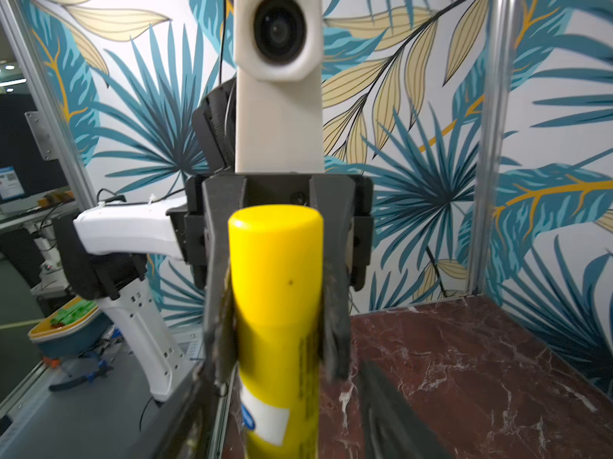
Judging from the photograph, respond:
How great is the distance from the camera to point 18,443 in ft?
1.65

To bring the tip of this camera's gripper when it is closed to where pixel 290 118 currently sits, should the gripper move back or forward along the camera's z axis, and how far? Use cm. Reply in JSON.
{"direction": "forward", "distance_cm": 3.4}

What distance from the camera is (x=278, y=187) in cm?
12.4

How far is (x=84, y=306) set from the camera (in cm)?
74.6

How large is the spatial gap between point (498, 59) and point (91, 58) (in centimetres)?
89.1

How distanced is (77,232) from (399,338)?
68.5 cm

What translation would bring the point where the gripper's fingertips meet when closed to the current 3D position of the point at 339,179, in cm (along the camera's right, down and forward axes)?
(2.3, -7.1, 2.4)

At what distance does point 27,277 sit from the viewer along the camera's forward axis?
106.8 centimetres

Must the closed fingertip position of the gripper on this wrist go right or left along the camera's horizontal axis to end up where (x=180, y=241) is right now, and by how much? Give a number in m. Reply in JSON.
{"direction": "left", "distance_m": 0.118}

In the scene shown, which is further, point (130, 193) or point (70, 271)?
point (130, 193)

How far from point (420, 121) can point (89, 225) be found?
69.1 centimetres

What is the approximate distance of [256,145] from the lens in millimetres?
136

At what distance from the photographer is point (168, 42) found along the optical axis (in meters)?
0.52

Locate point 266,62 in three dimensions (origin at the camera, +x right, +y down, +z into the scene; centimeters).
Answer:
(-1.7, -6.5, 10.6)

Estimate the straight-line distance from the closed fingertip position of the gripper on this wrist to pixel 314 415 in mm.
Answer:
21

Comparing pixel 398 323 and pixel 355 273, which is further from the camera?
pixel 398 323

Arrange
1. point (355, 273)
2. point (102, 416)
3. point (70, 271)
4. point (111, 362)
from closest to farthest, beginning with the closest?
point (355, 273), point (70, 271), point (102, 416), point (111, 362)

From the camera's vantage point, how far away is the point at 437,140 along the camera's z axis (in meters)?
0.67

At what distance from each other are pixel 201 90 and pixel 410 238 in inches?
25.52

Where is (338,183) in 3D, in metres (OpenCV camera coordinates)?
(0.014, -0.019, 0.118)

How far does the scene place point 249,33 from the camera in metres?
0.10

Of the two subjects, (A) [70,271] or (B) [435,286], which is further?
(B) [435,286]

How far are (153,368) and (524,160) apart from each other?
0.84 m

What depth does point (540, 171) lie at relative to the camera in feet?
1.94

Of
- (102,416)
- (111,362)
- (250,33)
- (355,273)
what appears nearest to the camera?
(250,33)

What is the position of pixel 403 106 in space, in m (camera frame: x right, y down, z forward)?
(0.226, -0.274, 0.631)

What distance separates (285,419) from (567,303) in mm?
747
